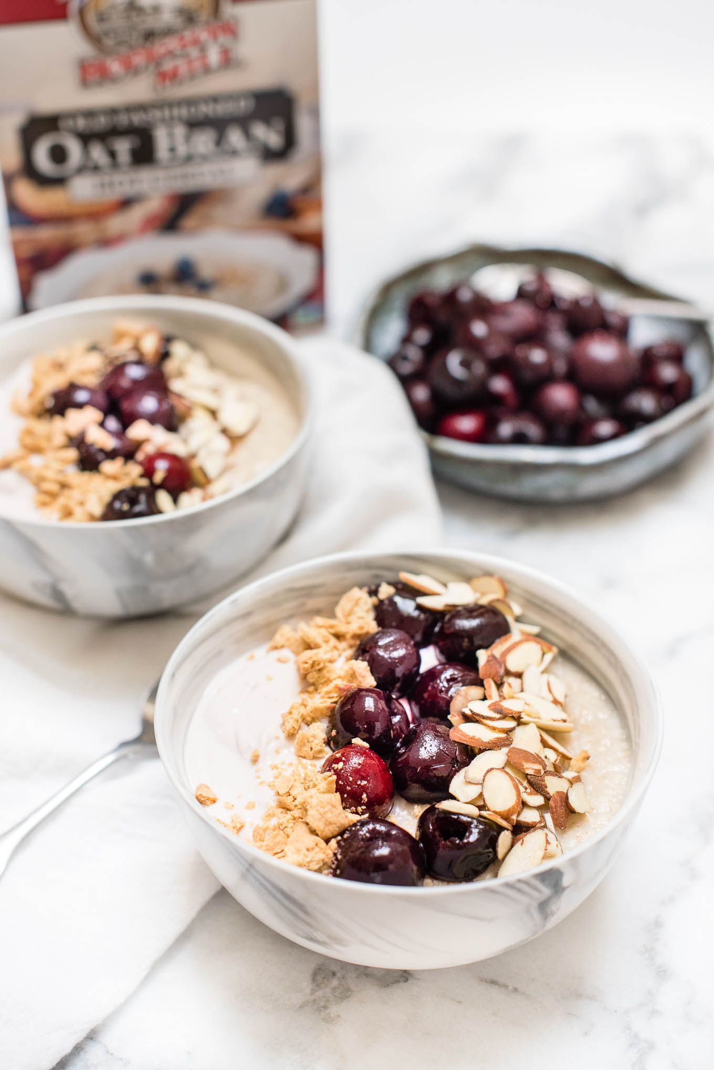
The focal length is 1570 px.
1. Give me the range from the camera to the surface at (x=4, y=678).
about 0.542 m
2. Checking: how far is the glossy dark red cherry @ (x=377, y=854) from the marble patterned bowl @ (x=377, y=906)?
about 0.019 m
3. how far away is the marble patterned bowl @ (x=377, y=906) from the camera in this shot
about 0.413 m
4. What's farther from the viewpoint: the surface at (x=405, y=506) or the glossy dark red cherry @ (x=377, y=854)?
the surface at (x=405, y=506)
